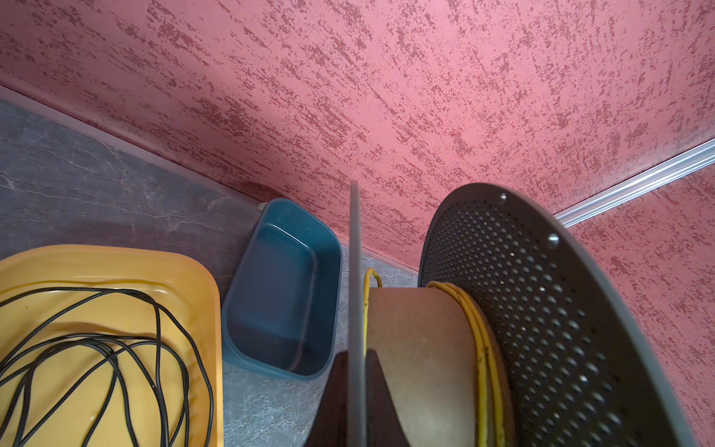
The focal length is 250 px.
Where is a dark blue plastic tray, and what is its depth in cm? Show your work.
Location: (279, 311)
Edge pixels: (271, 375), (293, 202)
Span in the image = √((293 - 271)² + (375 - 202)²) = 174 px
Actual span ≈ 24.9 cm
Distance = focal length · actual span / span in the image = 250 · 24.9 / 174 = 35.8 cm
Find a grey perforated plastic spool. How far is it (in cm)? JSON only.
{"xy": [592, 393], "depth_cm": 6.6}
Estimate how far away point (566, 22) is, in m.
0.304
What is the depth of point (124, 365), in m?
0.246
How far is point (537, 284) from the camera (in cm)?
8.6
